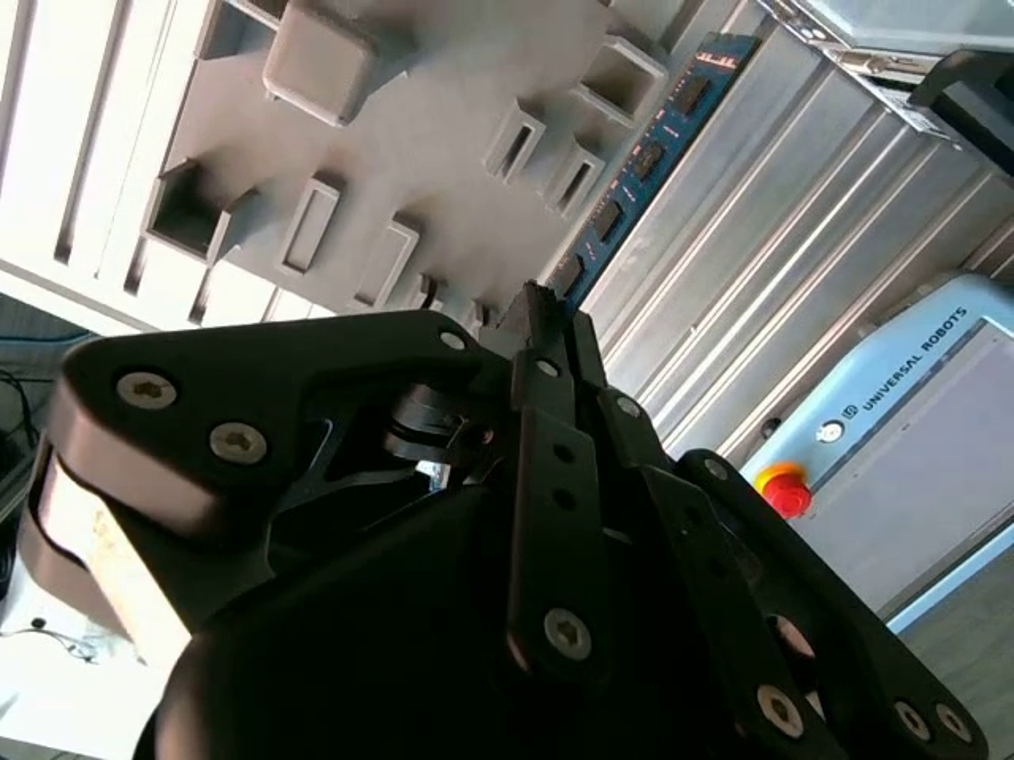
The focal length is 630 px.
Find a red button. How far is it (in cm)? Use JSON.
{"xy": [786, 491], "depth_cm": 40.1}
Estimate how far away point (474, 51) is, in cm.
31.0
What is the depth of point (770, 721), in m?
0.067
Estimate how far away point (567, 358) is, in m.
0.145
